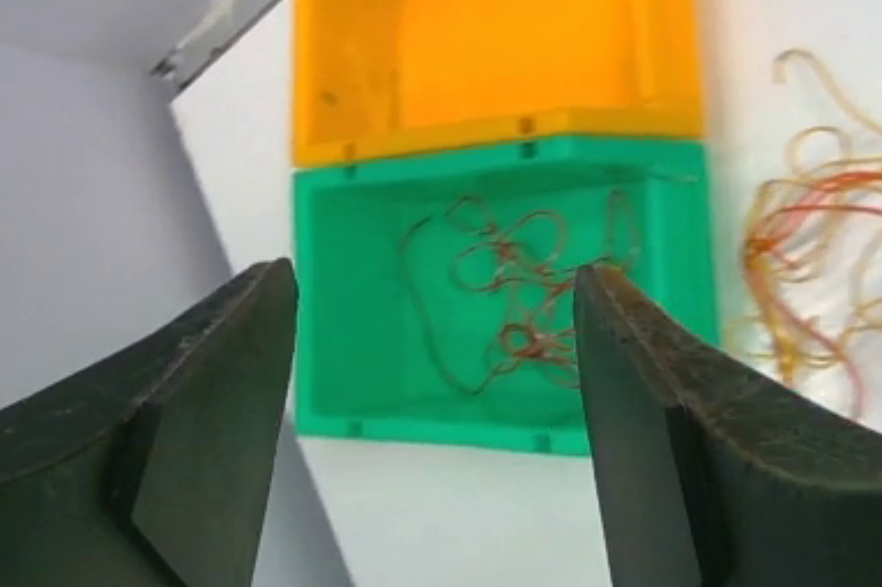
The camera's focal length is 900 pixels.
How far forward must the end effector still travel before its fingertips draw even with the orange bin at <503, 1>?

Looking down the gripper's axis, the fingertips are behind the orange bin at <503, 1> by 27.6 cm.

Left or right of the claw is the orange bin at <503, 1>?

In the photo, the orange bin at <503, 1> is found to the right of the gripper.

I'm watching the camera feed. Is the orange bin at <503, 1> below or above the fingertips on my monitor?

The orange bin at <503, 1> appears above the fingertips in the camera image.

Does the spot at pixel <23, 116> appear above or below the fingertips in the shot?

The spot at pixel <23, 116> appears above the fingertips in the shot.

